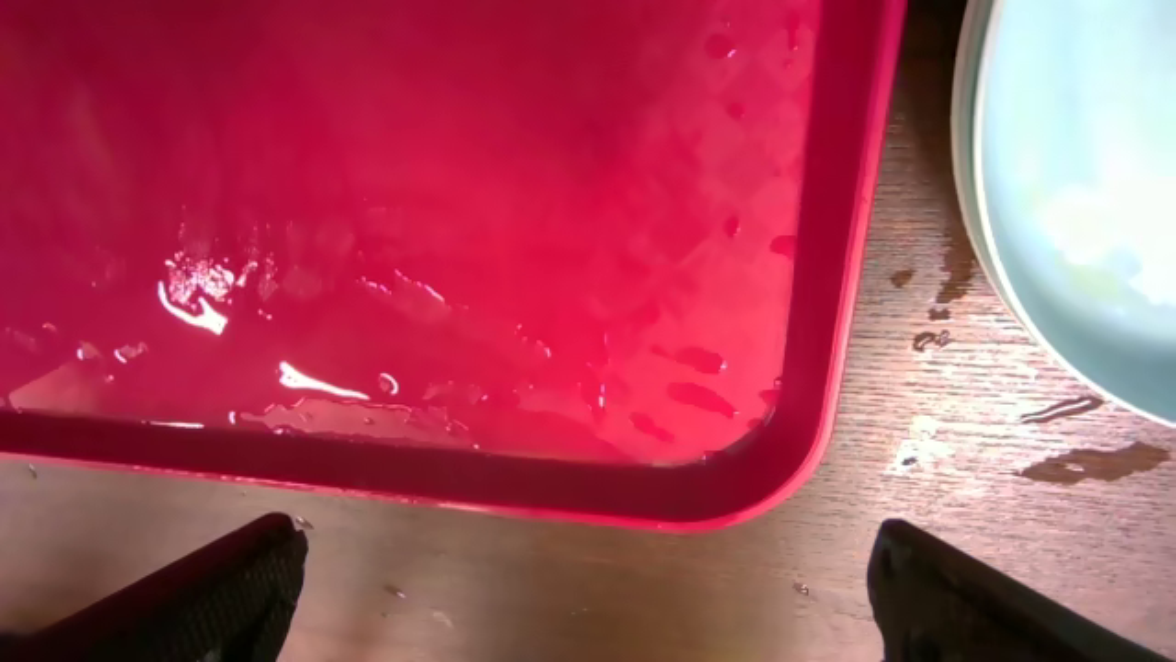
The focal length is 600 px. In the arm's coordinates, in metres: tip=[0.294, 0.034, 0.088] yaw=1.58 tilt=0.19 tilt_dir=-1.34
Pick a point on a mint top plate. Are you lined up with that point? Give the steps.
Mint top plate: pixel (1085, 166)
Spot straight below the gripper: (644, 303)
Error right in the picture ≈ 0.096 m
Error up in the picture ≈ 0.047 m
Picture right, in the arm's axes = (cos(yaw), sin(yaw)) = (cos(1.58), sin(1.58)) = (-0.009, 1.000)
Picture up, in the arm's axes = (-sin(yaw), cos(yaw)) = (-1.000, -0.009)
Move = error right * picture right + error up * picture up = 0.096 * (-0.009, 1.000) + 0.047 * (-1.000, -0.009) = (-0.048, 0.096) m
Goal = tip + move = (0.294, 0.034) + (-0.048, 0.096) = (0.246, 0.130) m
Length of the move = sqrt((-0.048)^2 + 0.096^2) = 0.107 m
Lined up (within 0.02 m)? 0.107 >= 0.02, so no
